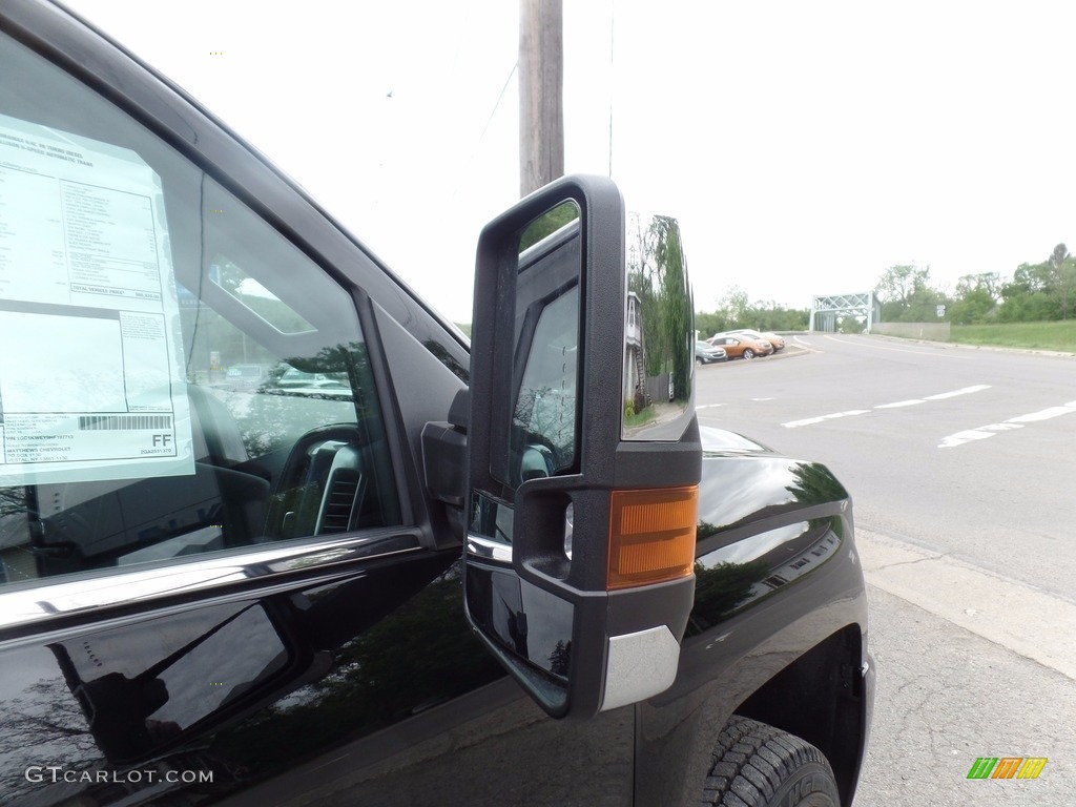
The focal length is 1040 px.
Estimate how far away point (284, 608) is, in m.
0.791
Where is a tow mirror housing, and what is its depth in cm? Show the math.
Position in the image: (581, 448)
Endpoints: (581, 177), (585, 715)
Size in the image = sqrt((585 - 581)**2 + (715 - 177)**2) = 538 px
Real size ~ 37.3 cm
Distance from the camera = focal length * real size / size in the image = 1040 * 37.3 / 538 = 72.1 cm
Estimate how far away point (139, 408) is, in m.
0.813
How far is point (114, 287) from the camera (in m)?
0.799
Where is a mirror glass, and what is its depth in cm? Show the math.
Position in the image: (545, 348)
Endpoints: (539, 477), (554, 208)
Size in the image = sqrt((554 - 539)**2 + (477 - 208)**2) = 269 px
Real size ~ 20.5 cm
Distance from the camera = focal length * real size / size in the image = 1040 * 20.5 / 269 = 79.3 cm
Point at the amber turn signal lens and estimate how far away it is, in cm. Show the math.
Position in the image: (652, 536)
Endpoints: (621, 587), (680, 488)
Size in the image = sqrt((680 - 621)**2 + (587 - 488)**2) = 115 px
Real size ~ 7.9 cm
Distance from the camera = focal length * real size / size in the image = 1040 * 7.9 / 115 = 71.4 cm
